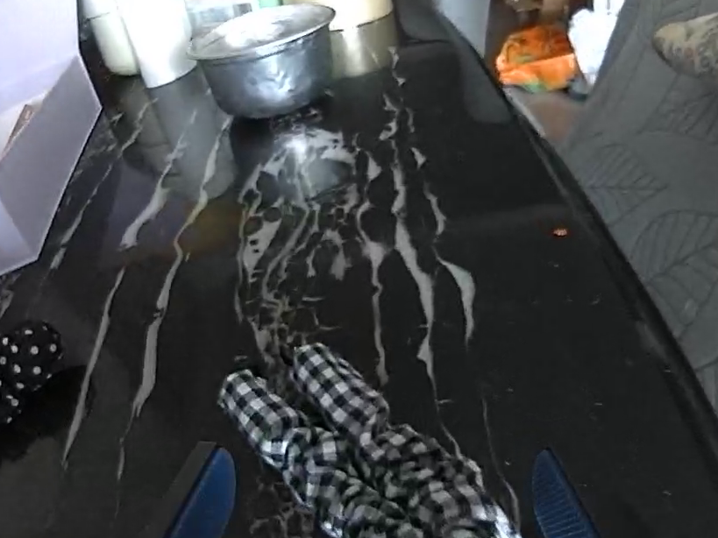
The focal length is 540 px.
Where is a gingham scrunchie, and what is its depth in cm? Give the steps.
Pixel: (387, 480)
Edge pixels: (323, 534), (424, 433)
Size in pixels = √((424 − 323)² + (534 − 433)²) = 143 px
Real size ≈ 3.5 cm
Depth = focal length × real size / size in pixels = 540 × 3.5 / 143 = 13.2 cm
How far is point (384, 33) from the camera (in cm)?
41.3
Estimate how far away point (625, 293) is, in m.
0.18
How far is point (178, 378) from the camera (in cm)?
18.3
